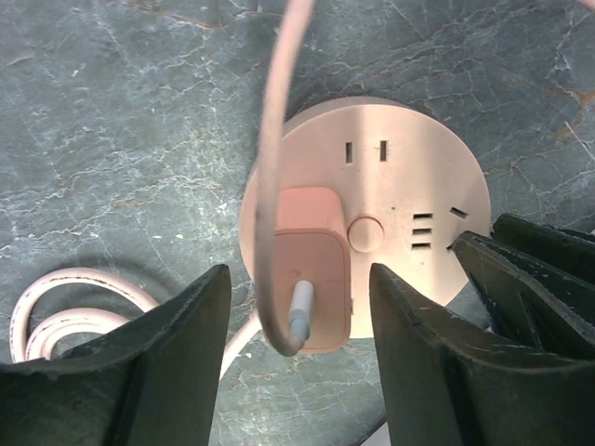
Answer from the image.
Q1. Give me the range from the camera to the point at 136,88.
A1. 0.170 m.

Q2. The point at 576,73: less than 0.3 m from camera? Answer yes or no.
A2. Yes.

